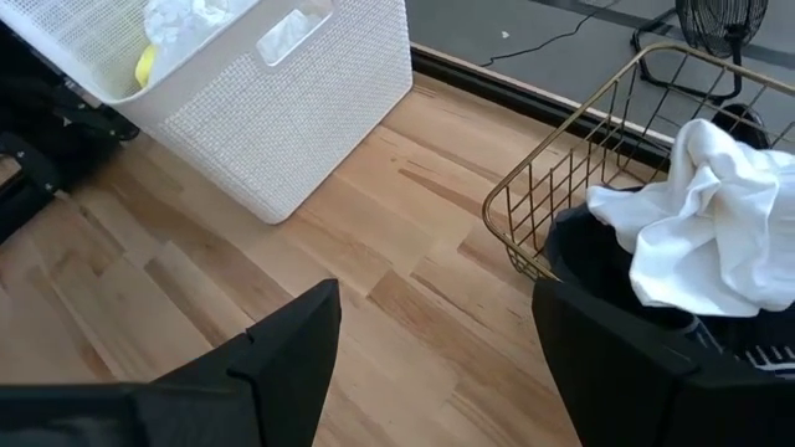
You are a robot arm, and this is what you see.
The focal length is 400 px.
### Give the lateral move that would center the gripper on the black cloth at 596,266. I need it in centimetres. Just the number. Positive means right.
+14.3

### What's the distance between the gripper's fingertips and the white garment at 708,211, in centimetres? Just the number.
23.6

### How far should the end effector advance along its axis to be level with the black cloth at 596,266, in centimetres? Just the number.
19.4

